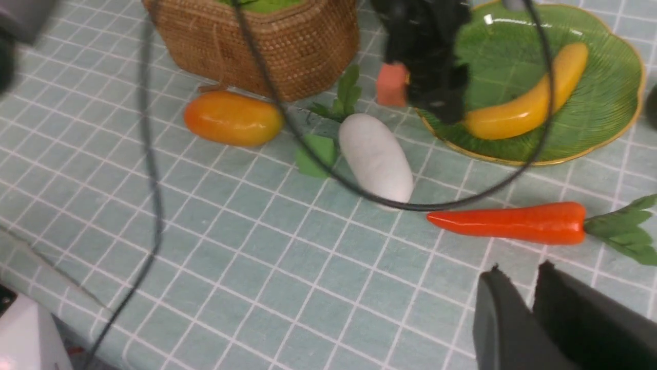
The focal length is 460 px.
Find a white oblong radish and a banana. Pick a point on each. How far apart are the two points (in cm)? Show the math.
White oblong radish: pixel (372, 152), depth ≈ 48.2 cm
Banana: pixel (503, 121), depth ≈ 48.9 cm
Difference in the image plane ≈ 14.1 cm
Depth difference = 48.9 - 48.2 = 0.7 cm
Total distance = √(difference in the image plane² + depth difference²) = √(14.1² + 0.7²) = 14.1 cm
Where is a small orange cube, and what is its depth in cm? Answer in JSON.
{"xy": [391, 81], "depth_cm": 55.5}
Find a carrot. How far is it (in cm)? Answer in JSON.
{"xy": [553, 224], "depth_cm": 43.2}
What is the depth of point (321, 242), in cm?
49.5
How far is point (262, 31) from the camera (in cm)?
50.5
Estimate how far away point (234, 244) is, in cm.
51.2
